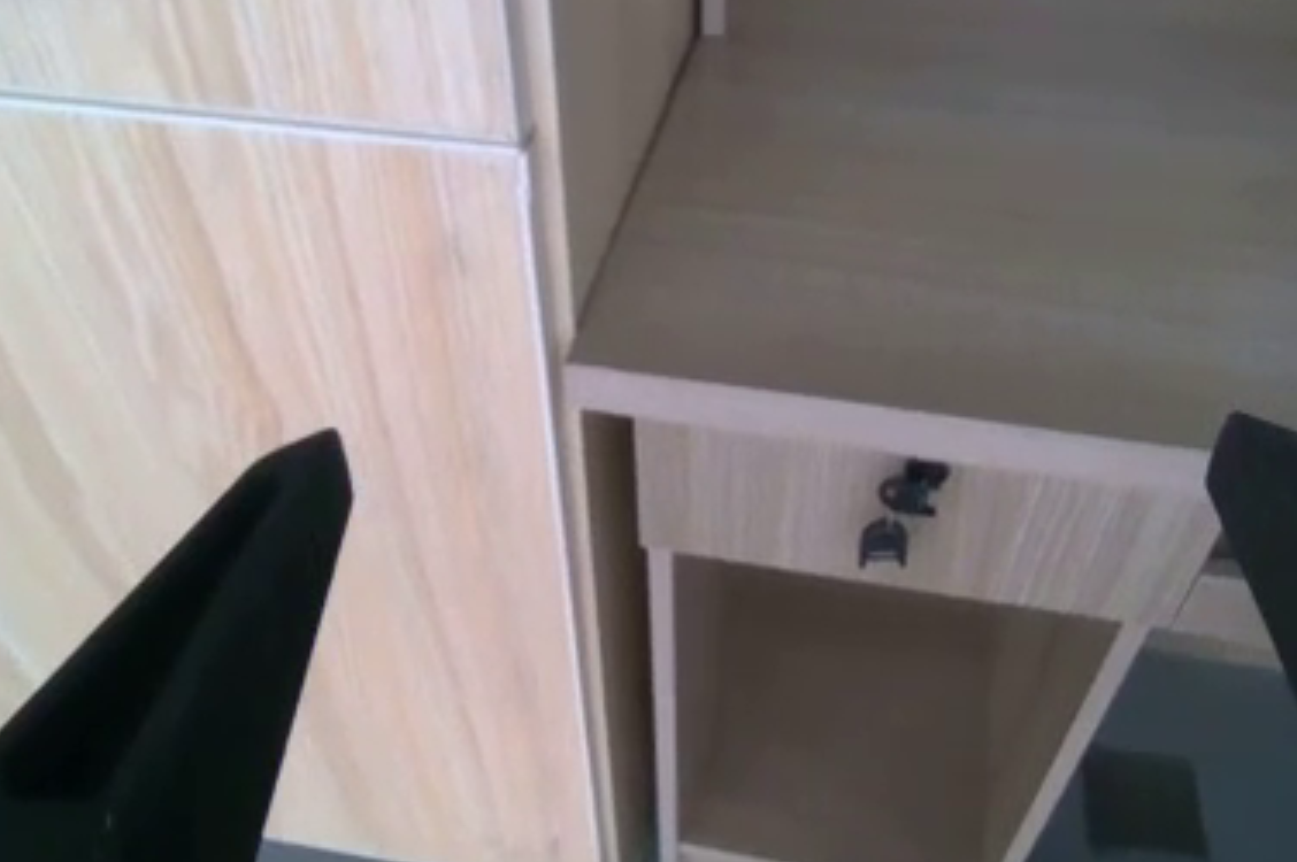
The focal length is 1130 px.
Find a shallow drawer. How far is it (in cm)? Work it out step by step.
Location: (1050, 543)
Edge pixels: (638, 479), (1197, 565)
Apparent size = √((1197 − 638)² + (565 − 479)²) = 566 px
Physical size ≈ 28.4 cm
Depth = focal length × physical size ÷ apparent size = 1130 × 28.4 ÷ 566 = 56.7 cm
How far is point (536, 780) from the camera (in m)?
0.831
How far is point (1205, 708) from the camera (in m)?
1.168
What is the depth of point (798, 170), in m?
0.620
